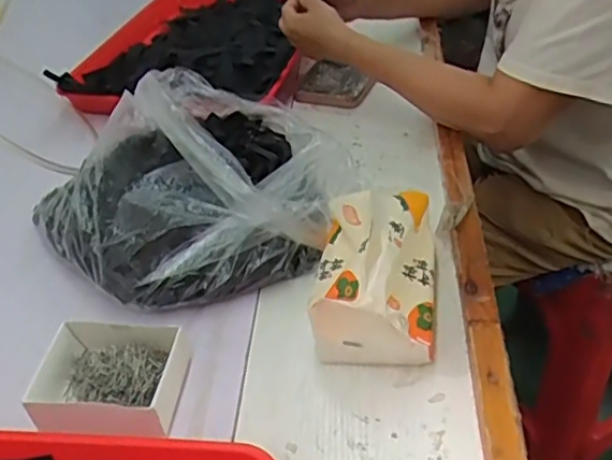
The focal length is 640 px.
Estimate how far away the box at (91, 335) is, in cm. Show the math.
Endpoints: (31, 380), (185, 380)
Real span ≈ 11.8 cm
Span in pixels = 185 - 31 = 154 px
Depth = focal length * real span / span in pixels = 640 * 11.8 / 154 = 49.0 cm
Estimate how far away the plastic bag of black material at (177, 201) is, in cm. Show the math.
Endpoints: (275, 105), (120, 302)
Real span ≈ 24.4 cm
Span in pixels = sqrt((275 - 120)^2 + (302 - 105)^2) = 251 px
Depth = focal length * real span / span in pixels = 640 * 24.4 / 251 = 62.2 cm
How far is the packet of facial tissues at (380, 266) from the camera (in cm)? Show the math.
Endpoints: (372, 191), (372, 364)
Real span ≈ 14.2 cm
Span in pixels = 364 - 191 = 173 px
Depth = focal length * real span / span in pixels = 640 * 14.2 / 173 = 52.5 cm
